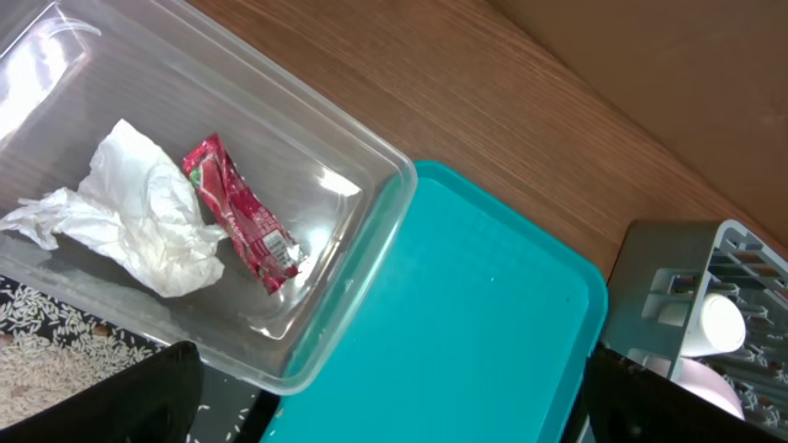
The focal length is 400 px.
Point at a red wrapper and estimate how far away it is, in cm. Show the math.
Position in the image: (266, 247)
Endpoints: (194, 149), (288, 277)
Span in pixels = sqrt((288 - 194)^2 + (277 - 149)^2) = 159 px
Actual span: about 12.9 cm
Depth = focal length * actual span / span in pixels = 400 * 12.9 / 159 = 32.5 cm
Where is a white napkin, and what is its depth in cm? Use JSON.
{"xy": [129, 214], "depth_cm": 28.6}
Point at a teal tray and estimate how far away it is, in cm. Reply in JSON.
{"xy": [456, 364], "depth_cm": 40.9}
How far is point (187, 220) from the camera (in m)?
0.31
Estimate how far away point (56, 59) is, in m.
0.31
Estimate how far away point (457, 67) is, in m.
0.43
